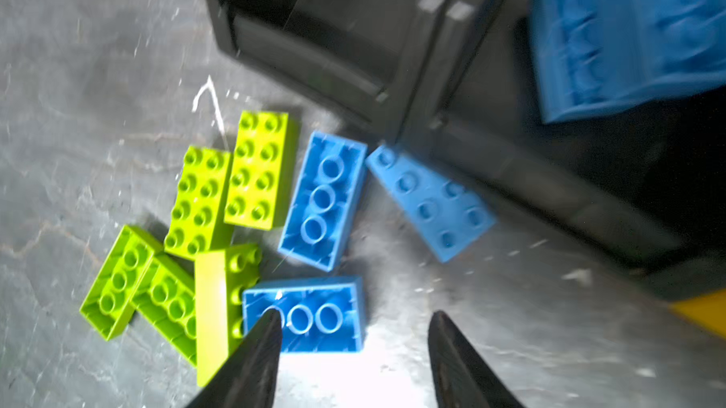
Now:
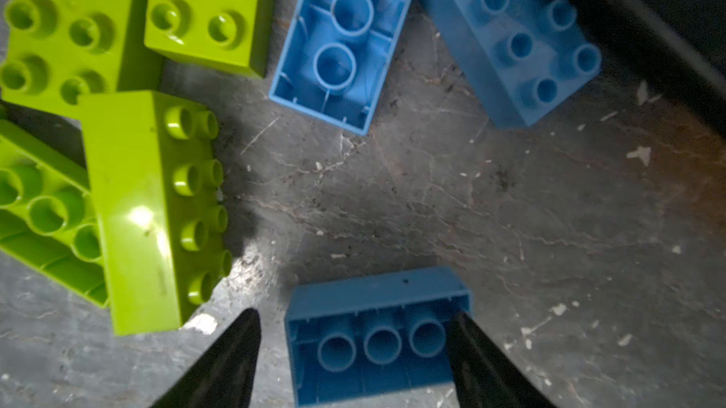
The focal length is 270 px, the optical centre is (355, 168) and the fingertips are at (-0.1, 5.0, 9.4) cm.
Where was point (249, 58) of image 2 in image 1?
[272, 224]
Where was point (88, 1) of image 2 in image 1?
[202, 202]
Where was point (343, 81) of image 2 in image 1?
[319, 237]
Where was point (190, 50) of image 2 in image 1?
[244, 222]
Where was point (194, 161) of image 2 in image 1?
[244, 282]
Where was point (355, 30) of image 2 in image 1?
[326, 207]
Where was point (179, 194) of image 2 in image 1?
[233, 304]
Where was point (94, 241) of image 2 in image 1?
[195, 325]
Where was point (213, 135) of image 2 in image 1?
[258, 262]
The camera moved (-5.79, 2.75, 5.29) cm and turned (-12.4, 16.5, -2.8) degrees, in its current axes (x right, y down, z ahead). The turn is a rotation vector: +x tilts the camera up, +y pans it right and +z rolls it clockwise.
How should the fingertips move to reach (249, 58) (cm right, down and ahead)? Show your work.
In image 1: (272, 224)
Lens distortion: small, but non-square pixels can throw off triangulation
Depth by eye ≈ 8.5 cm
Right of the camera ≈ -3.3 cm
Down from the camera ≈ -3.2 cm
Offset = (right, down, depth) − fingertips = (-3.3, -3.2, 8.5) − (-0.1, 5.0, 9.4) = (-3.2, -8.2, -0.9) cm
Between the fingers? no
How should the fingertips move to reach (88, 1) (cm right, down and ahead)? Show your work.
In image 1: (202, 202)
Lens distortion: small, but non-square pixels can throw off triangulation
Depth by eye ≈ 7.9 cm
Right of the camera ≈ -7.9 cm
Down from the camera ≈ -4.6 cm
Offset = (right, down, depth) − fingertips = (-7.9, -4.6, 7.9) − (-0.1, 5.0, 9.4) = (-7.8, -9.6, -1.5) cm
Between the fingers? no
